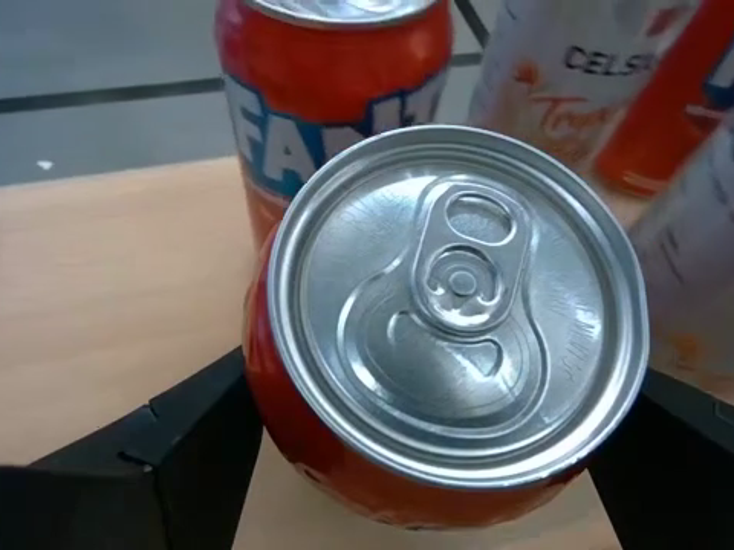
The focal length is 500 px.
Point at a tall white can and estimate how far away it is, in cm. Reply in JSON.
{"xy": [574, 48], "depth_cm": 14.8}
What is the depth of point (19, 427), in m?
0.17
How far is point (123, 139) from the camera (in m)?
1.57
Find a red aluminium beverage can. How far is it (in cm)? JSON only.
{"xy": [332, 63], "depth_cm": 11.7}
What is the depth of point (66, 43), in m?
1.79
